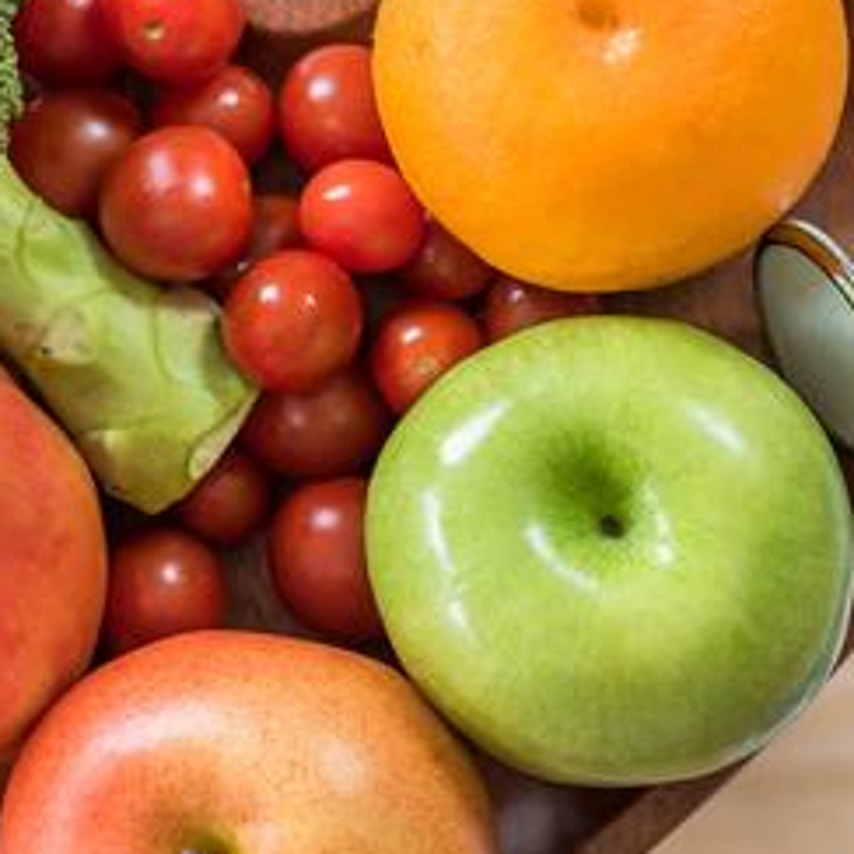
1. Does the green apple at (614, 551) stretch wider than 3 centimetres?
Yes.
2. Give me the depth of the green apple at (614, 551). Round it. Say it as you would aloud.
Sixty centimetres.
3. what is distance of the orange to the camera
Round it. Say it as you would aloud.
Sixty centimetres.
